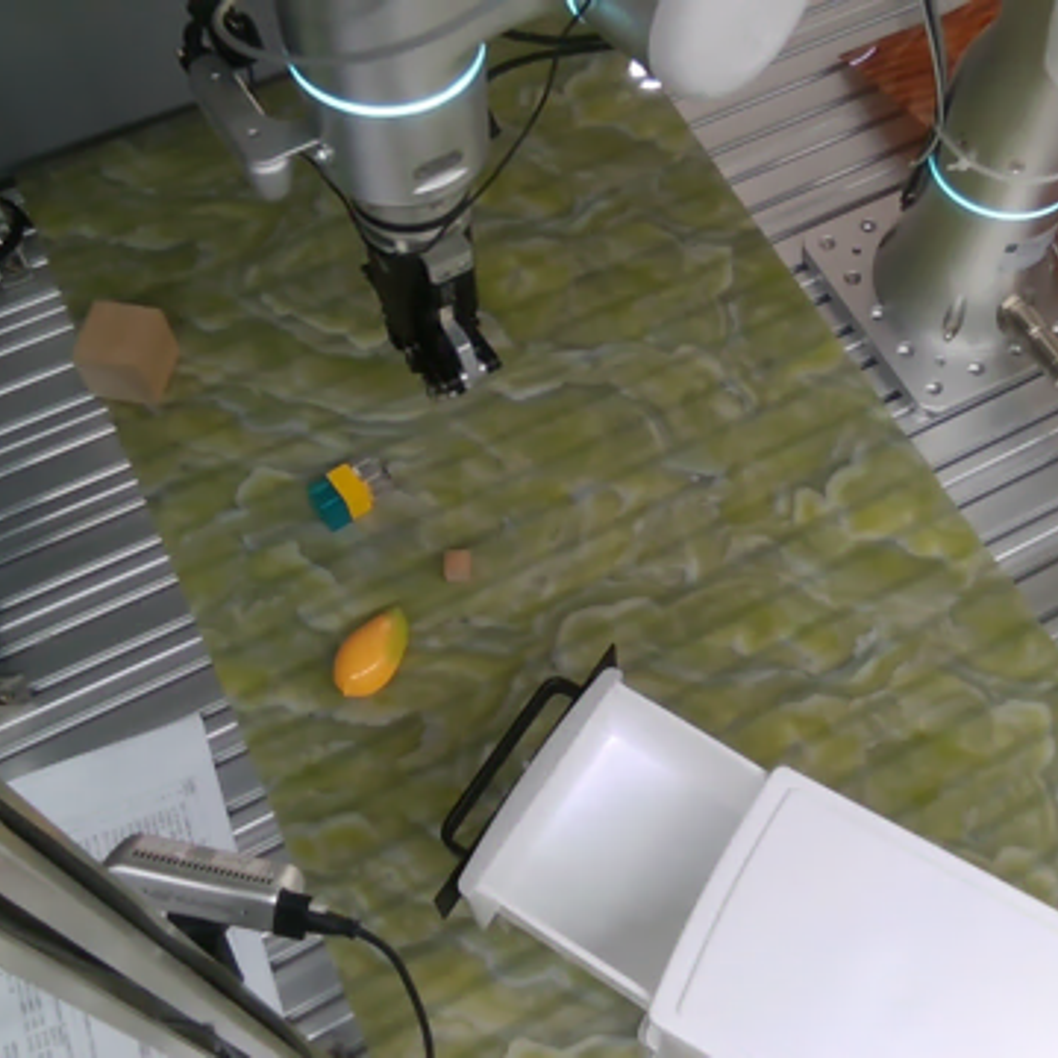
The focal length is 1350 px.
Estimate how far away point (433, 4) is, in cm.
63.1
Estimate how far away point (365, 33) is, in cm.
63.0
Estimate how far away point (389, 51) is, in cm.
64.1
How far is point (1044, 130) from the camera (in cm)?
99.9
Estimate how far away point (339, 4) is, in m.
0.62
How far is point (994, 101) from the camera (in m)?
1.00
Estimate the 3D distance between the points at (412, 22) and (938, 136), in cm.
56.4
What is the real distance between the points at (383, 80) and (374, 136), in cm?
4.4
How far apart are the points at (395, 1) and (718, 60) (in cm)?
15.1
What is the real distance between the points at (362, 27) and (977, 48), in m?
0.53
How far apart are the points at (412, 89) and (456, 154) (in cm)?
6.1
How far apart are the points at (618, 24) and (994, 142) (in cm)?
47.0
